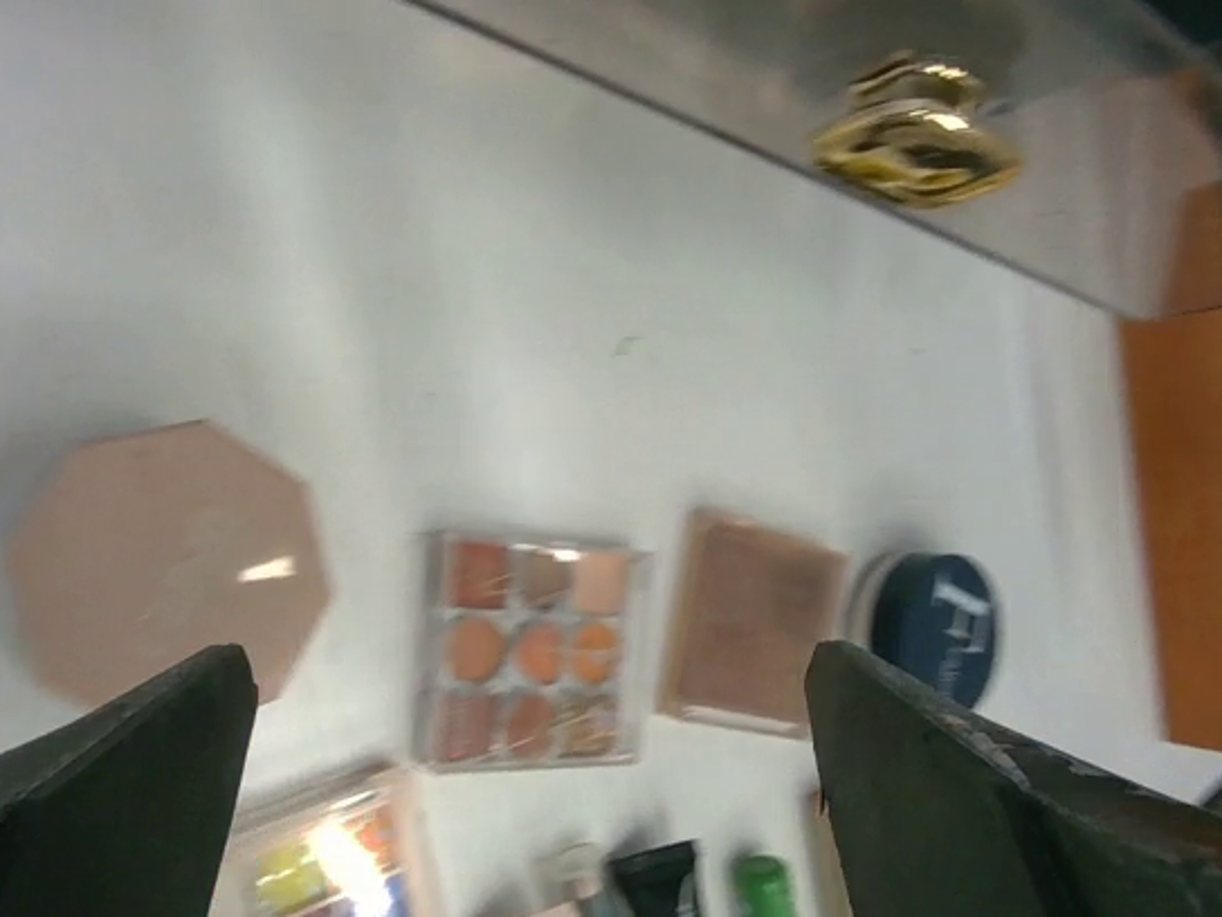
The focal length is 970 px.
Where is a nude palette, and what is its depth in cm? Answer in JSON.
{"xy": [535, 601], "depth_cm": 28.0}
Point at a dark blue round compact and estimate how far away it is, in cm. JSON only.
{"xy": [926, 612], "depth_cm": 34.9}
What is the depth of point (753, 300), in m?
0.335
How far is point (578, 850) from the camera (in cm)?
29.4
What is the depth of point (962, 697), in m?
0.361
